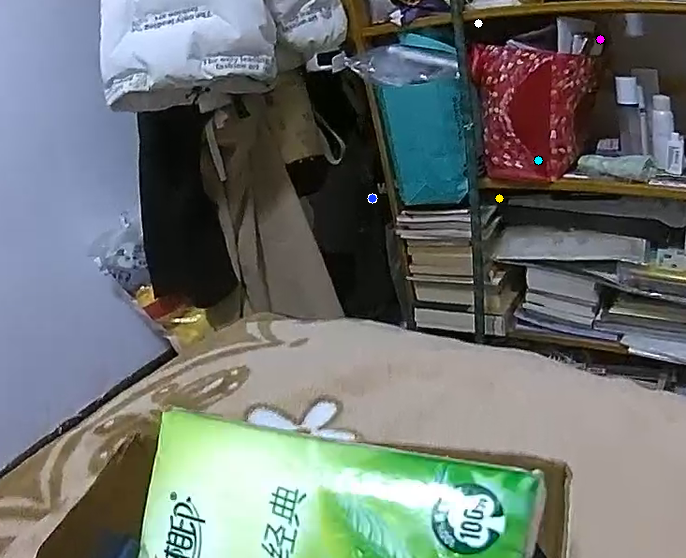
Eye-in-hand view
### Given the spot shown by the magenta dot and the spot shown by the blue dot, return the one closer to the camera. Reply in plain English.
Pretty sure it's the spot shown by the magenta dot.

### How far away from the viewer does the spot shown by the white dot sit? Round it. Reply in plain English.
I'd say 98 centimeters.

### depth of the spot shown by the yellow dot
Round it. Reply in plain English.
I'd say 113 centimeters.

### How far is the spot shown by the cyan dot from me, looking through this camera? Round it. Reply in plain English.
100 centimeters from the camera.

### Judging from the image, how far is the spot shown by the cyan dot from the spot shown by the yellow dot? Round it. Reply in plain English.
About 14 centimeters, straight-line.

